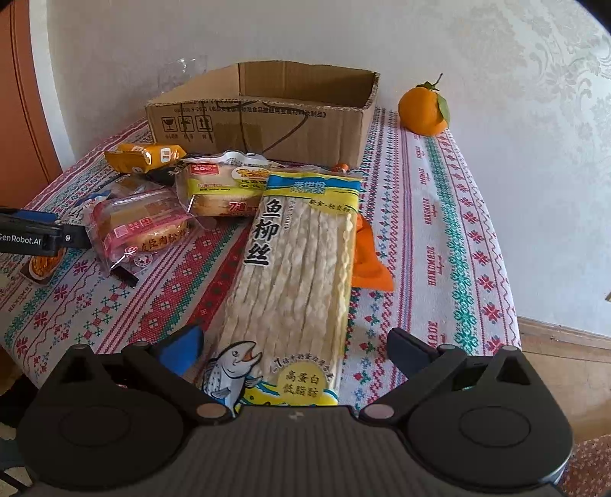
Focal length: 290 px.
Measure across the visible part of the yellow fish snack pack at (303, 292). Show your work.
Real size ≈ 6.2 cm
Edge pixels: (233, 283), (349, 298)
Apparent size = √((349 - 233)² + (298 - 283)²) = 117 px
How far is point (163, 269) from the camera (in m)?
0.185
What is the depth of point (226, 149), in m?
0.281
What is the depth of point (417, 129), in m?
0.374
